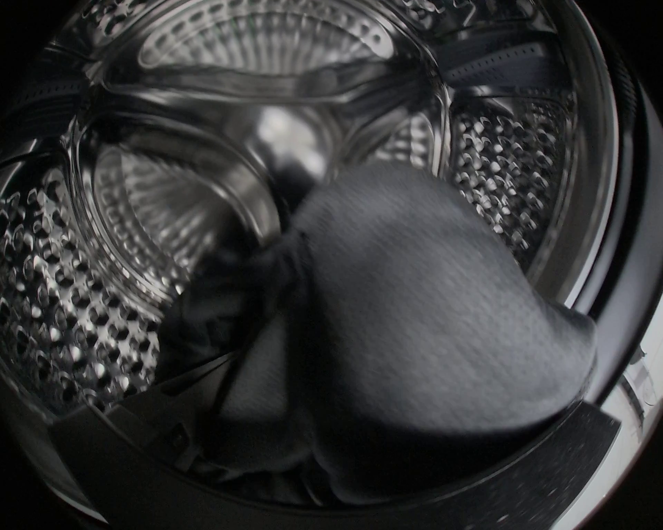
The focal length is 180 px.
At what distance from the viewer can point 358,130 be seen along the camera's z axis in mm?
151

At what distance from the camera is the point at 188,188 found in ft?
0.419

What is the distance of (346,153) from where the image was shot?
0.156m

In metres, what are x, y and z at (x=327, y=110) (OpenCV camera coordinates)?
(-0.003, -0.136, 0.128)

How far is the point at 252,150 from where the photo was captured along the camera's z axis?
0.128 meters

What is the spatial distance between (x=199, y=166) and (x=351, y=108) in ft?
0.490

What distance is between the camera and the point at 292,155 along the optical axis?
13.9 centimetres

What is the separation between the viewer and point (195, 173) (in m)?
0.124

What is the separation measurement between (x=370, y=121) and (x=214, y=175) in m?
0.161

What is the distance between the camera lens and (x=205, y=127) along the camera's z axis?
10.6 centimetres

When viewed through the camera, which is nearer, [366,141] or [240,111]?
[240,111]

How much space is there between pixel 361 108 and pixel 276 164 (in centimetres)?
10.2

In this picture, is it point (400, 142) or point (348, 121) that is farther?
point (400, 142)

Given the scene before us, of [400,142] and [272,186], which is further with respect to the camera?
[400,142]

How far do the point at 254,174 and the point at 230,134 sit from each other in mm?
42

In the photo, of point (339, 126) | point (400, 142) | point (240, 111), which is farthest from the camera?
point (400, 142)

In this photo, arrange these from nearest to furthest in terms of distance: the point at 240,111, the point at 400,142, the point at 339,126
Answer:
the point at 240,111 < the point at 339,126 < the point at 400,142

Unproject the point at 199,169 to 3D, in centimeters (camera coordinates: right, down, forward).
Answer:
(-11.5, -8.4, 12.4)

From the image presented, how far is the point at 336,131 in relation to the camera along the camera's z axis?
0.141 meters

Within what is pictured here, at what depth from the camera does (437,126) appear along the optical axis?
198mm

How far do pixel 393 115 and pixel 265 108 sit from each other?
14.5cm

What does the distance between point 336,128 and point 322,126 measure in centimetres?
1.4

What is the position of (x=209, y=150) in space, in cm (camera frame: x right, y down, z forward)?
(-10.3, -9.7, 11.7)
